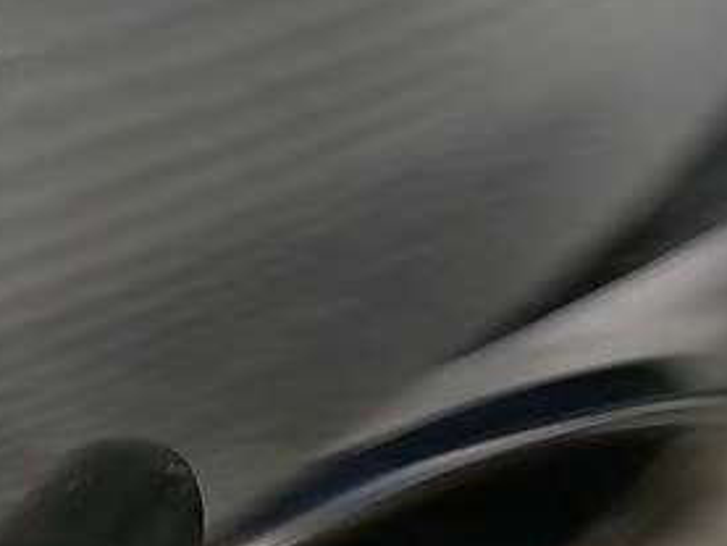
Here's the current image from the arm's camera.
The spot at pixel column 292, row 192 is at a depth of 14.4 cm.
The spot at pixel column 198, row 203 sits 13.8 cm from the camera.
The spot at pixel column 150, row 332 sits 15.3 cm from the camera.
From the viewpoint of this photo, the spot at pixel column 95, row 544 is 7.5 cm away.
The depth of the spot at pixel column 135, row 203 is 13.3 cm.
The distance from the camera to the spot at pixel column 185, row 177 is 13.4 cm.
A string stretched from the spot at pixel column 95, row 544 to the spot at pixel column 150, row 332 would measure 7.9 cm.
